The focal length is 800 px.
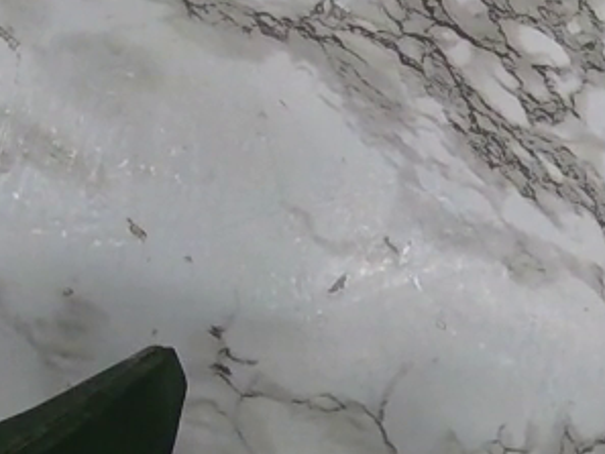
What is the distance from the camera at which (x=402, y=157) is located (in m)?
0.23

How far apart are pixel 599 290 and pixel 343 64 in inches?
4.40

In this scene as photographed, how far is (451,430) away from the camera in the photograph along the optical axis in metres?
0.24

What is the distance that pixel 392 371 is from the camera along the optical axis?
23.2 centimetres

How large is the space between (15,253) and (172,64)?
0.06 metres

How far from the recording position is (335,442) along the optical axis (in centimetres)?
22.6

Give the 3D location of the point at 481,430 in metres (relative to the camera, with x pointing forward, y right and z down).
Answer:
(0.239, 0.055, 0.063)

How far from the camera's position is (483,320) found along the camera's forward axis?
0.790 feet

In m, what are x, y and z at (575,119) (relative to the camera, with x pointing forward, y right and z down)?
(0.253, 0.089, -0.036)

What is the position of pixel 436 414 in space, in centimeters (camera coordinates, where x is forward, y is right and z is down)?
(23.5, 4.0, 5.6)

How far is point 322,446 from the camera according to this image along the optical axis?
22.5 cm

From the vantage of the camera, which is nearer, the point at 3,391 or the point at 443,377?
the point at 3,391

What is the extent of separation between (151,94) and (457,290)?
102mm

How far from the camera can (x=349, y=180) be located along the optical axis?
0.23 metres

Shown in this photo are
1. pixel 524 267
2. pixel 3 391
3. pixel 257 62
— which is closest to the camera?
pixel 3 391

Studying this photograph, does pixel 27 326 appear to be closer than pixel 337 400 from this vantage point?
Yes

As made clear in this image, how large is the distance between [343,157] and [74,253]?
0.07m

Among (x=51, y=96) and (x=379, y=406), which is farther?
(x=379, y=406)

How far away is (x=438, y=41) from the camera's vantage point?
0.24 m

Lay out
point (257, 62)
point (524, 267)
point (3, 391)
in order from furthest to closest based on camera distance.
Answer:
point (524, 267), point (257, 62), point (3, 391)

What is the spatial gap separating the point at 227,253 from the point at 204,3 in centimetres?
6.6

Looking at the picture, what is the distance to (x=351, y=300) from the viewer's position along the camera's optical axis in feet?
0.75

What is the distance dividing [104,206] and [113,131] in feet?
0.06
